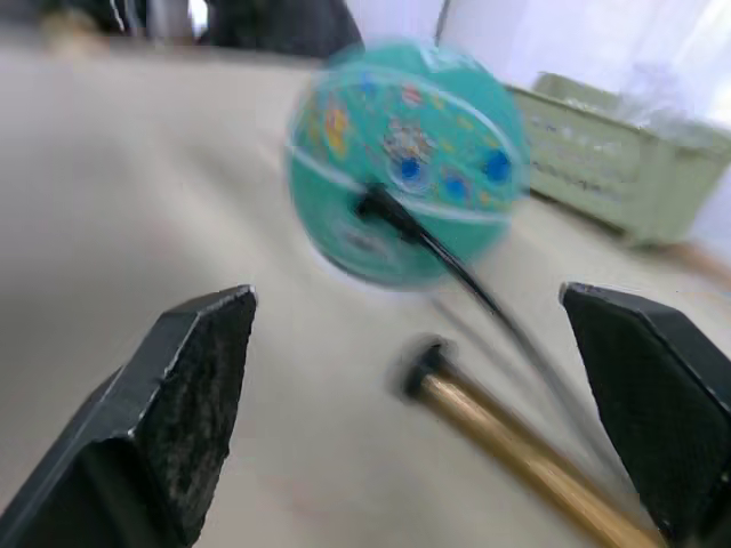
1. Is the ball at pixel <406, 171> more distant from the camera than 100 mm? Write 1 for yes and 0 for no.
1
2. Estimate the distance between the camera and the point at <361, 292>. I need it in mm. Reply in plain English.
That's 322 mm.
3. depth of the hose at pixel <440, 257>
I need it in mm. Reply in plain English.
Looks like 260 mm.
